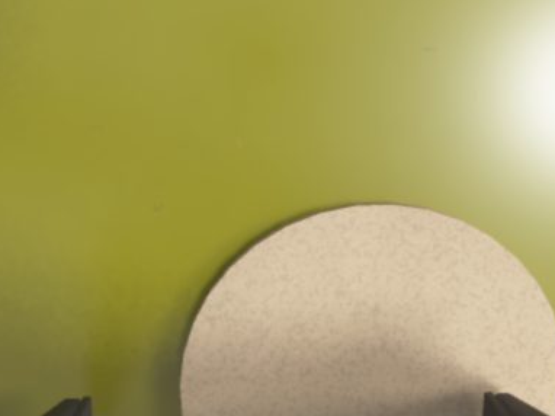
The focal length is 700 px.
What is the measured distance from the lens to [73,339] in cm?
18.2

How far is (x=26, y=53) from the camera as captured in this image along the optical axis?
167 mm

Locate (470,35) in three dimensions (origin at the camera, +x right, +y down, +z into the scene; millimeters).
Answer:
(45, -40, 168)

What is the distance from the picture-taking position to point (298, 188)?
0.574 ft

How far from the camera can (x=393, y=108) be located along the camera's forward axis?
0.563 feet

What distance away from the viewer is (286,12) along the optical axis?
6.56 inches

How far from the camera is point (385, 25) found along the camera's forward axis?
16.8 centimetres

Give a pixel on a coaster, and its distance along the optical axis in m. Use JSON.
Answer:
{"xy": [365, 377], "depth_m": 0.181}

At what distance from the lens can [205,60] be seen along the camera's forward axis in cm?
16.8

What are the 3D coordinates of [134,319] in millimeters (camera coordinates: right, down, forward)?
(-38, 29, 181)

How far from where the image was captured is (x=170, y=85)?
0.169 meters
